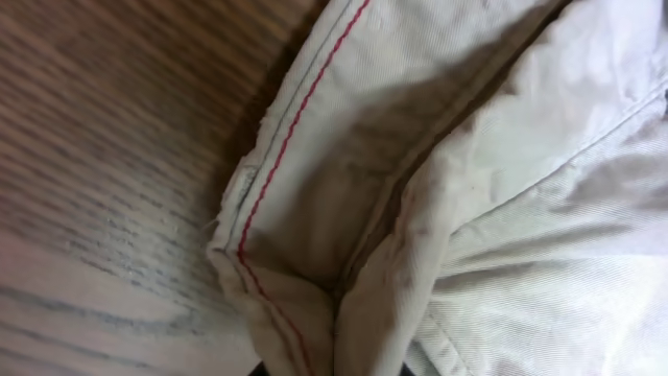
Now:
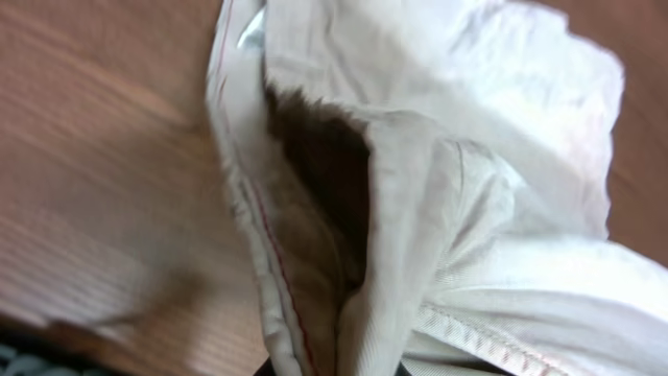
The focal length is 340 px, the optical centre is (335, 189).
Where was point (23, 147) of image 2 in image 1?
out of view
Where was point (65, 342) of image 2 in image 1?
out of view
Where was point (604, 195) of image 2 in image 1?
out of view
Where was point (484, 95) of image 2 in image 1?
out of view
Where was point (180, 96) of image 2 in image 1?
[126, 237]
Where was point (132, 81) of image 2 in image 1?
out of view
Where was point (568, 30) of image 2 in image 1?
out of view
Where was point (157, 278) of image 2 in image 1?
out of view
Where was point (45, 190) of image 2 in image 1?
out of view
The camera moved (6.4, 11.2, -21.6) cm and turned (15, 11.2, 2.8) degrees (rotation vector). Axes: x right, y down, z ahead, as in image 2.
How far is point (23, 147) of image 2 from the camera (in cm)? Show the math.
In image 1: out of view, so can't triangulate
Depth ~ 24.5 cm
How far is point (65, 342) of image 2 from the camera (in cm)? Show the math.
In image 1: out of view, so can't triangulate
Depth ~ 25.9 cm
